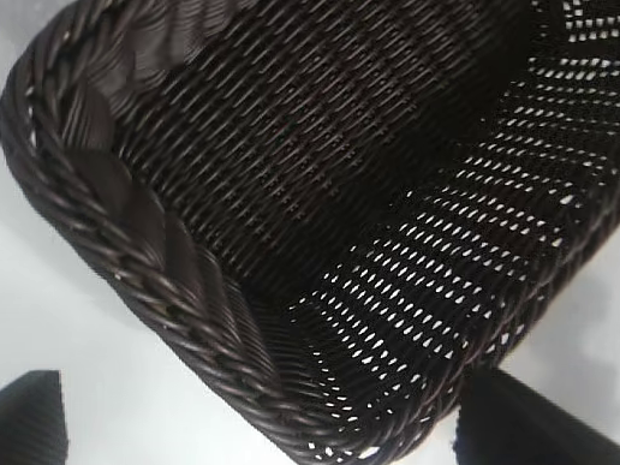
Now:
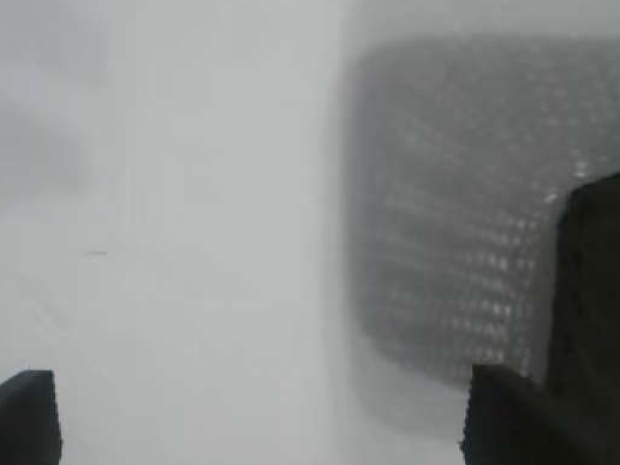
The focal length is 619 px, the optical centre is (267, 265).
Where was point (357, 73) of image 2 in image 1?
out of view
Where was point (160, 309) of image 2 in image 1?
out of view
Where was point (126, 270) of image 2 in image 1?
out of view
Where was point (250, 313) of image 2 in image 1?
out of view
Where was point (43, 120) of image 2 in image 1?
out of view
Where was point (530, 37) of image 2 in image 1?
out of view
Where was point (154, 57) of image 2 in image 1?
out of view
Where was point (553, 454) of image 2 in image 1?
on the gripper
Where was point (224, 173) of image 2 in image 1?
out of view
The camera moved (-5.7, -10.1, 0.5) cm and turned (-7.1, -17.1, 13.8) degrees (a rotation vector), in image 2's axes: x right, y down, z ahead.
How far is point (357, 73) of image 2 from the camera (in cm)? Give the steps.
Same point in image 1: out of view, so can't triangulate
Depth ≈ 28.4 cm
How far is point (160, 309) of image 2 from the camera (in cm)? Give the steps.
Same point in image 1: out of view, so can't triangulate
Depth ≈ 29.2 cm
